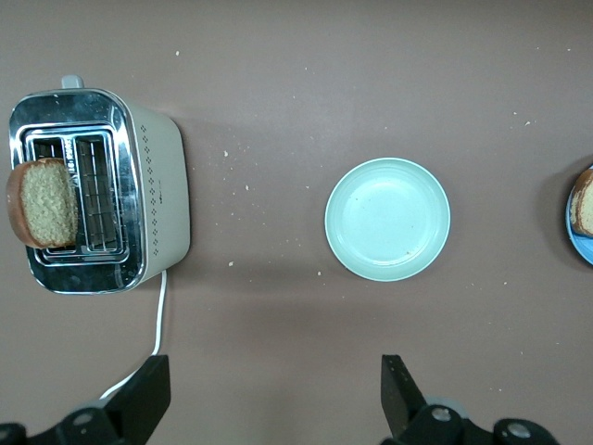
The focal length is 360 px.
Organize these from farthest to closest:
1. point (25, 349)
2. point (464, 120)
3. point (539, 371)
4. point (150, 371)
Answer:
point (25, 349), point (539, 371), point (464, 120), point (150, 371)

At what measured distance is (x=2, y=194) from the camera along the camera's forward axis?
0.619 meters

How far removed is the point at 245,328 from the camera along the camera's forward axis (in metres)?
0.629

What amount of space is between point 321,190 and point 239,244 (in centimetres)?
16.6

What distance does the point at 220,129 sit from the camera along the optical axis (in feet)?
1.927

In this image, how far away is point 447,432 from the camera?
96mm

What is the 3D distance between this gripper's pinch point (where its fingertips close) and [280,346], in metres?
0.490

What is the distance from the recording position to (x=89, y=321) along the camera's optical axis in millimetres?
642

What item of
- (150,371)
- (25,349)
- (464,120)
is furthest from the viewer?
(25,349)

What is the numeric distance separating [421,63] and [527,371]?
549mm

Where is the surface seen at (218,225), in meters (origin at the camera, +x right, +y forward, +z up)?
(-0.137, 0.608, 0.001)

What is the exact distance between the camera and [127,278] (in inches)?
17.28

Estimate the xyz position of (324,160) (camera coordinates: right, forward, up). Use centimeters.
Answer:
(4.1, 58.6, 10.7)

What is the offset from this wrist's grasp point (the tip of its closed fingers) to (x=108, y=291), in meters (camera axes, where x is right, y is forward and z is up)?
(-0.225, 0.277, -0.018)

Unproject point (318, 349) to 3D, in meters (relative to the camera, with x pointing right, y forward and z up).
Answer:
(0.033, 0.628, -0.214)

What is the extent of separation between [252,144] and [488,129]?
38.0 cm

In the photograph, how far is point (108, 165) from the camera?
1.375ft

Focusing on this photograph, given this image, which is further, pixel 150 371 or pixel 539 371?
pixel 539 371

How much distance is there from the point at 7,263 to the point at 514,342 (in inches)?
35.42

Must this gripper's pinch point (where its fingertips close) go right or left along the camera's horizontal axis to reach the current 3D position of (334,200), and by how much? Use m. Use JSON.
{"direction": "right", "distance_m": 0.066}

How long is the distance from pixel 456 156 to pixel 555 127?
0.522 feet

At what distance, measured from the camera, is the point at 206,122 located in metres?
0.587

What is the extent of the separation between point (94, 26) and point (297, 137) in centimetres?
37.4

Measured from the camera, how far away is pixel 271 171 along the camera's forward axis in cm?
59.3

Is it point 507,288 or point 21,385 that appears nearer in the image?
point 507,288

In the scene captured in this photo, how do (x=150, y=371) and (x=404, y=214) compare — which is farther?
(x=404, y=214)

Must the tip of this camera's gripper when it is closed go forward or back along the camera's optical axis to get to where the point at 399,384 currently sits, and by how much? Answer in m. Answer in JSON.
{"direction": "back", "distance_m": 0.041}
